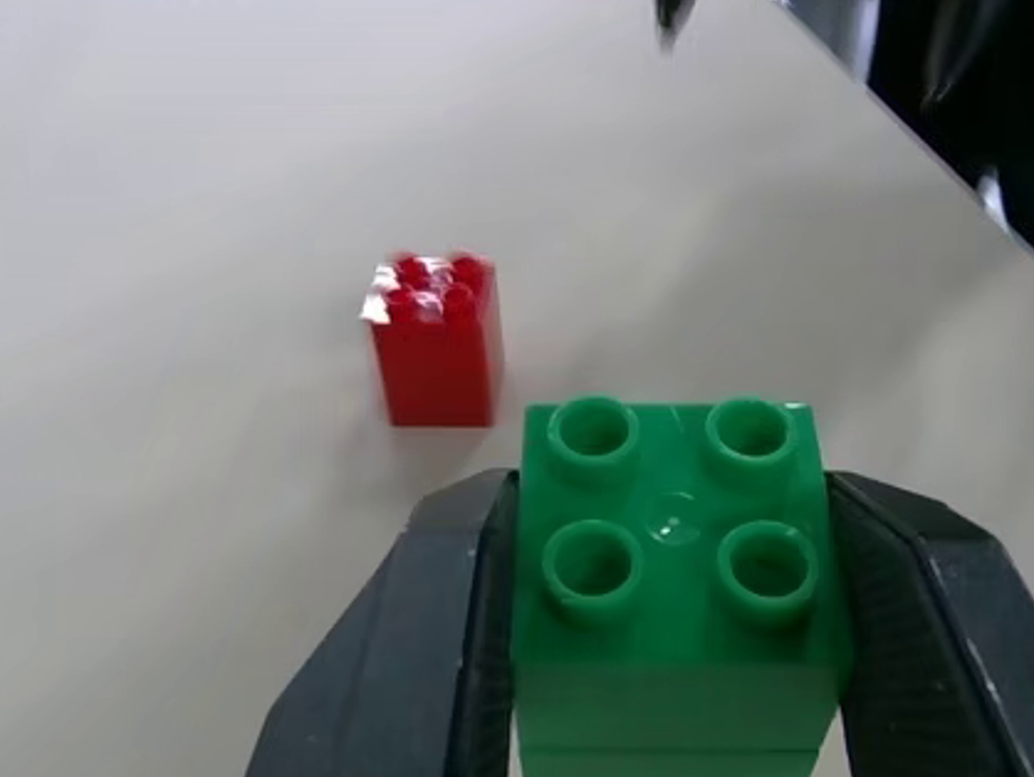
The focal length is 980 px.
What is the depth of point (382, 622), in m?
0.070
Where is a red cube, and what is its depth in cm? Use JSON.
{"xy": [434, 315], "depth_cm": 26.2}
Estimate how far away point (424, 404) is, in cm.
27.7
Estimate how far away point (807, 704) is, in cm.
9.1
